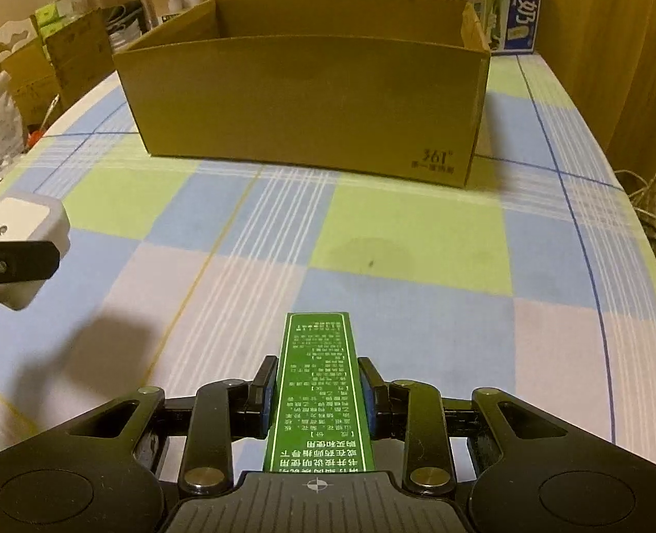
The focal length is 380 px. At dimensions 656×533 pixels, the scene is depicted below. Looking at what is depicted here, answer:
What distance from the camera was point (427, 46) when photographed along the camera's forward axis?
0.771ft

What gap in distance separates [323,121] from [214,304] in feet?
0.570

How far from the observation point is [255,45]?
0.263m

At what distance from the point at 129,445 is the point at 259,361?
16.8 cm

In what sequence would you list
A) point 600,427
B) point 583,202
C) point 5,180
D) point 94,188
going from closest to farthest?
point 600,427
point 583,202
point 94,188
point 5,180

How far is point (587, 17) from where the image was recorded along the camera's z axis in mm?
515

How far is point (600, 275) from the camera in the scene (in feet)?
0.847

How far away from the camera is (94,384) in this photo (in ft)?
0.704

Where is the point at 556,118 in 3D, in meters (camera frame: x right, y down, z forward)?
(0.305, -0.198, 0.421)

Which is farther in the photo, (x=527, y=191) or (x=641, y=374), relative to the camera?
(x=527, y=191)

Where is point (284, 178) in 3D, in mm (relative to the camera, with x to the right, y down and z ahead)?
(-40, -80, 345)

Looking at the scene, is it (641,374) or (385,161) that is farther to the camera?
(385,161)

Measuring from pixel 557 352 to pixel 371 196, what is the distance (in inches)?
7.66

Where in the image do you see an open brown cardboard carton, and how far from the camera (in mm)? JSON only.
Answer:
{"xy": [302, 98], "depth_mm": 294}

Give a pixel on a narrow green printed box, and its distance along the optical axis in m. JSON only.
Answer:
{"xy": [318, 381], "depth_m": 0.112}

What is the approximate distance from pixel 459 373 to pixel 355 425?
0.467ft

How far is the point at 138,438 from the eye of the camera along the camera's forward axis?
0.208 ft

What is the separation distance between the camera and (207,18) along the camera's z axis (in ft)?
1.342

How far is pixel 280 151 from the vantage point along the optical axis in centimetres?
34.6
